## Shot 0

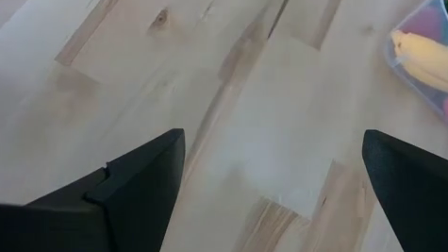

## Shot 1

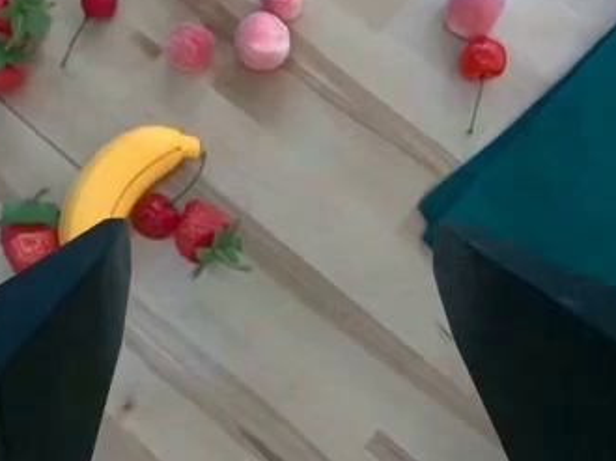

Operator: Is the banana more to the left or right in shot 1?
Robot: left
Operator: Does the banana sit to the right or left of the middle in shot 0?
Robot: right
